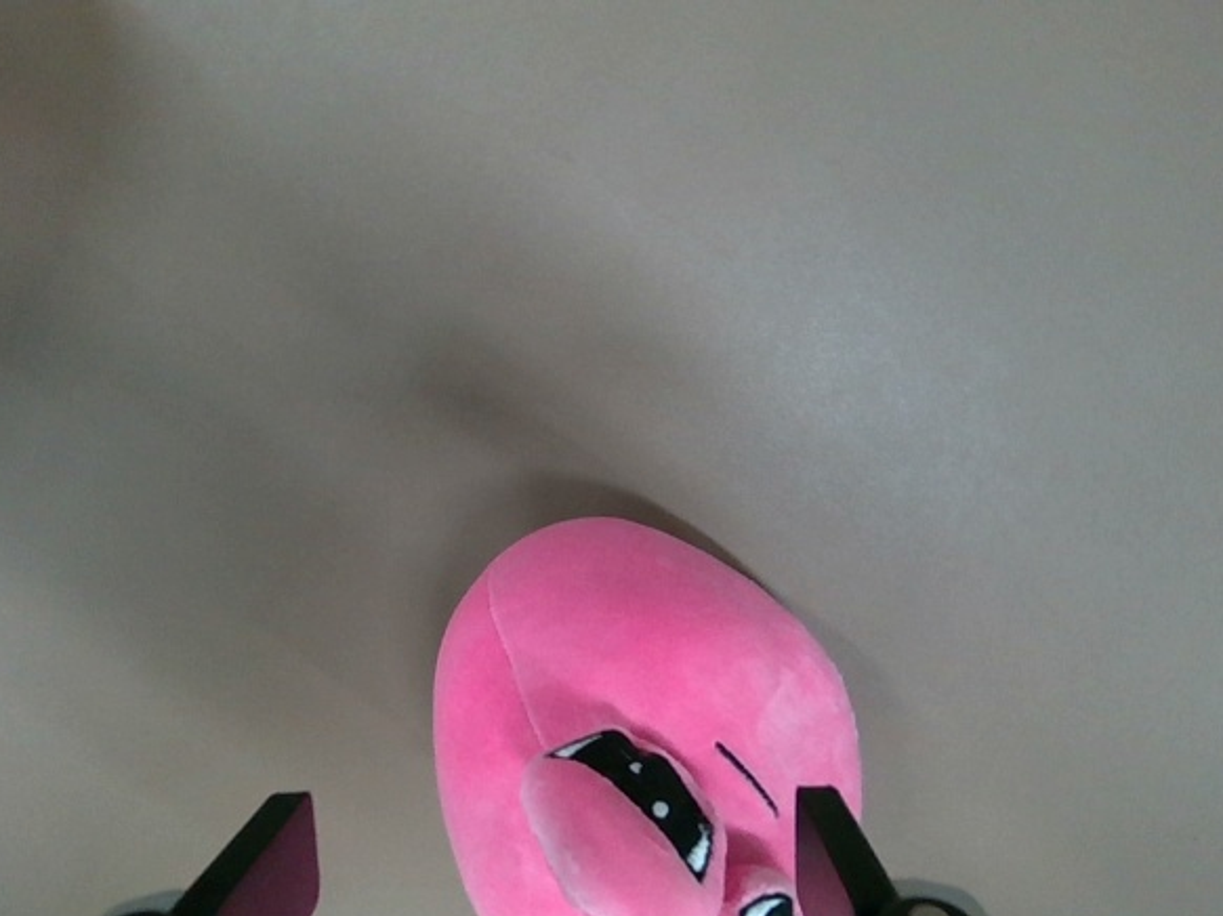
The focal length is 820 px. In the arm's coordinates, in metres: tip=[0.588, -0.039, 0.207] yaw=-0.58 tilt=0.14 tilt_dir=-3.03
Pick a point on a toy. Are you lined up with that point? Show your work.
Toy: pixel (606, 673)
Where the gripper would land: (607, 631)
Gap right in the image: about 0.000 m
Gap up in the image: about -0.009 m
Image right, in the arm's axes = (cos(yaw), sin(yaw)) = (cos(-0.58), sin(-0.58)) = (0.836, -0.548)
Image up, in the arm's axes = (-sin(yaw), cos(yaw)) = (0.548, 0.836)
Move = gap right * image right + gap up * image up = 0.000 * (0.836, -0.548) + (-0.009) * (0.548, 0.836) = (-0.005, -0.008) m
Goal = tip + move = (0.588, -0.039) + (-0.005, -0.008) = (0.583, -0.047) m
Distance to move = sqrt((-0.005)^2 + (-0.008)^2) = 0.009 m
Lined up (within 0.02 m)? 0.009 < 0.02, so yes
